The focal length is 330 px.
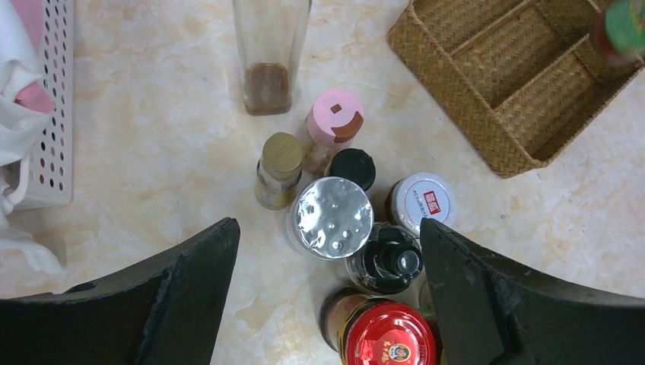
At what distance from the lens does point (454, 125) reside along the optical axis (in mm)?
436

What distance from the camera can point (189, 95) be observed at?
0.376 meters

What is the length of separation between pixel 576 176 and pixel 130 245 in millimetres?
569

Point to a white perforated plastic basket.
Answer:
(53, 114)

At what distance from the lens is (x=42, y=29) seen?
10.72 inches

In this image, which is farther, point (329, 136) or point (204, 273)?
point (329, 136)

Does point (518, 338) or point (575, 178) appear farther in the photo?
point (575, 178)

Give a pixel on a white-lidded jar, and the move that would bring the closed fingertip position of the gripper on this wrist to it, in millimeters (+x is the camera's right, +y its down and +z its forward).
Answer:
[426, 201], offset (90, -2, 151)

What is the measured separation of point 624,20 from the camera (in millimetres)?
425

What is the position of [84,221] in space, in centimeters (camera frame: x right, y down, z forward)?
(-24.5, 3.9, 32.8)

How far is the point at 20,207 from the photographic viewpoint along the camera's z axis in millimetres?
303

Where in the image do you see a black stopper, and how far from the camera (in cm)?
[388,262], 25.2 cm

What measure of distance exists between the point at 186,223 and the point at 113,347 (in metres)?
0.304

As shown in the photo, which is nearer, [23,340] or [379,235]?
[23,340]

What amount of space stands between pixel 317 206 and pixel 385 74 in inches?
10.75

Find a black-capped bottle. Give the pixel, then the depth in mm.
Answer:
[352,166], 284 mm

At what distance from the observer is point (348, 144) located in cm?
31.1

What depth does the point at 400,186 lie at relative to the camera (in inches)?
11.79

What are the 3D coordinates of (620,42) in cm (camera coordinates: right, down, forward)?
(40.0, -19.1, 44.5)

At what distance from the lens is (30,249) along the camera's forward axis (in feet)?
0.920

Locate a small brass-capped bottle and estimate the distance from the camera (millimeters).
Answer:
(282, 156), 226 millimeters

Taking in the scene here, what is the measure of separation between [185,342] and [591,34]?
0.620m

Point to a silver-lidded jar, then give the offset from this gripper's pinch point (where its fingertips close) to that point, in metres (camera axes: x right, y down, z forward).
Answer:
(331,217), offset (0.002, 0.004, 0.076)
